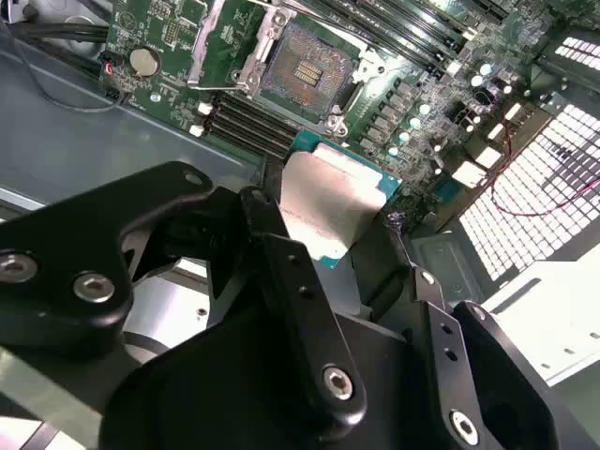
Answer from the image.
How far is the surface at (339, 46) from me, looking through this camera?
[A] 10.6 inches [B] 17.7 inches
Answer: A
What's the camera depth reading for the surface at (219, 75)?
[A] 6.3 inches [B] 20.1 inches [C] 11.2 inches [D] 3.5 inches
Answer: C
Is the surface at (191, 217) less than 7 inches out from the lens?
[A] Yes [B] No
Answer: A
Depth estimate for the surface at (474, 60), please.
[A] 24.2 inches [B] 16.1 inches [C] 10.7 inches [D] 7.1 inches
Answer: C
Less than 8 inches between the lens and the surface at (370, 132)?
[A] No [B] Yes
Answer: A
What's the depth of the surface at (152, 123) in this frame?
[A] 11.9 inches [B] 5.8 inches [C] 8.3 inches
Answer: A
